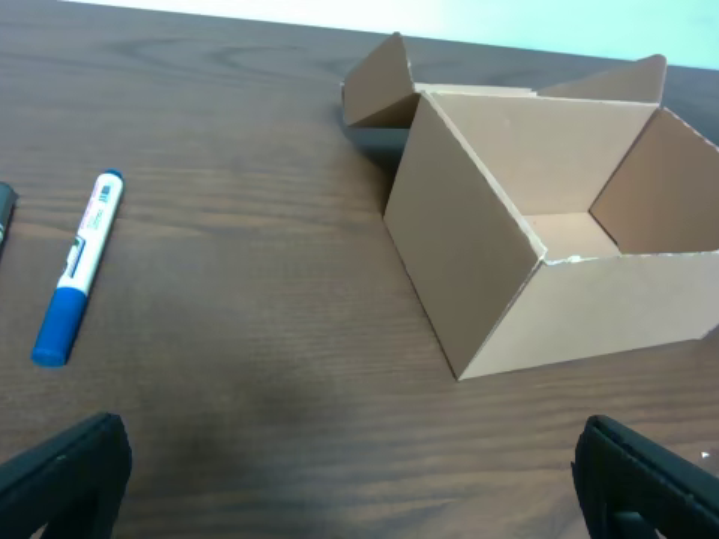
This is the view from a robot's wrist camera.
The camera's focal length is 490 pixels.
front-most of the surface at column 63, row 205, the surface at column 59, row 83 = surface at column 63, row 205
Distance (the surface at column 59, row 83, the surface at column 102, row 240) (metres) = 0.203
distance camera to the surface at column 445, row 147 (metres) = 0.264
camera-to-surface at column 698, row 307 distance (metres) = 0.281
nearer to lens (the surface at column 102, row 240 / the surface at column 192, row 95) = surface at column 102, row 240
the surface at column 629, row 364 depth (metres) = 0.305
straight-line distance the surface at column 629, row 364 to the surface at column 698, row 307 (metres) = 0.052
